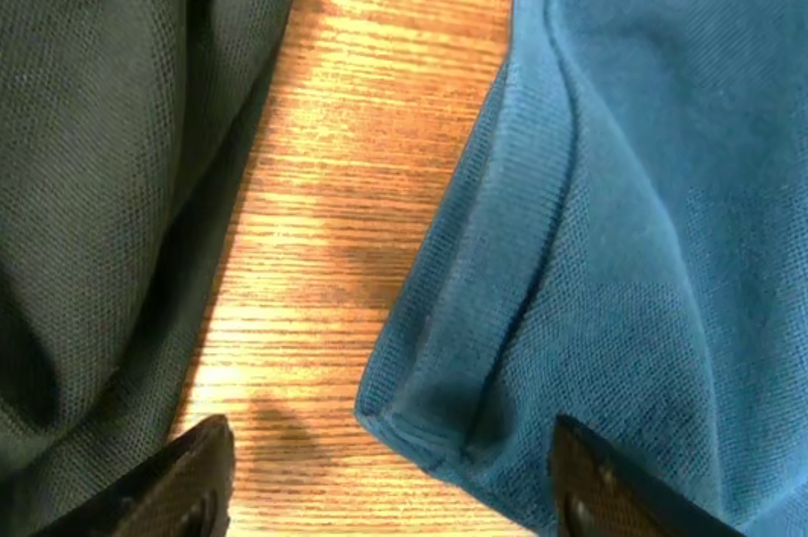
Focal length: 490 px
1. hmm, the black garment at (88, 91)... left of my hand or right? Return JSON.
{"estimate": "left"}
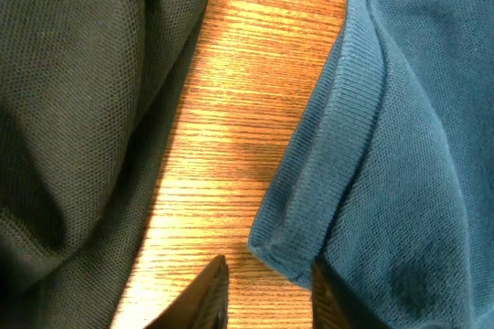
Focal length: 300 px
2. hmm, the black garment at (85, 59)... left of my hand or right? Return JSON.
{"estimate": "left"}
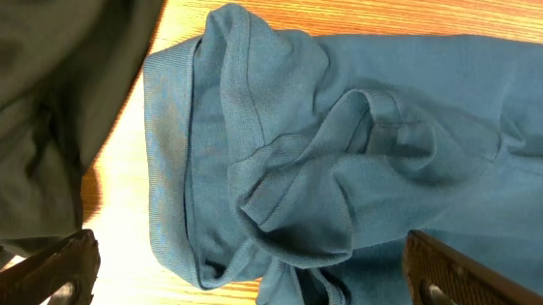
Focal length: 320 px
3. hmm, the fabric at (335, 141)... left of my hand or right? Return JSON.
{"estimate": "right"}
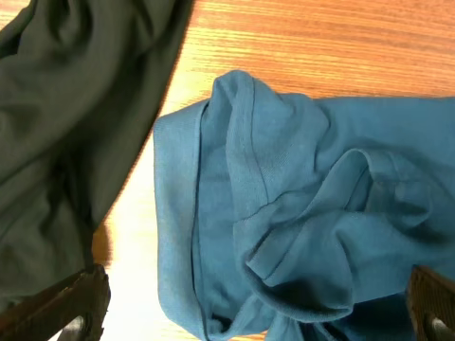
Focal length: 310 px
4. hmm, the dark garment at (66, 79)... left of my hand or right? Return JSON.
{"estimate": "left"}
